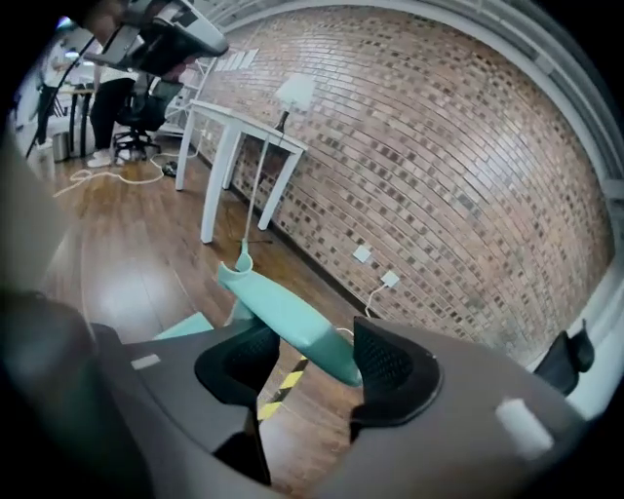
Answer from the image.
what depth is the point at (427,283) at
Use centimeters. 80.2
From the camera's viewpoint, is the point at (253,166) closer in than the point at (346,323)? No
Depth check: which is nearer the camera, the point at (323,381) or the point at (256,154)? point at (323,381)
The point at (320,224) — depth? Use centimeters. 105.6
What distance is there between the point at (323,381) and the point at (427,283)? Use centimeters. 84.1
Estimate depth: the point at (405,267). Use centimeters. 85.3
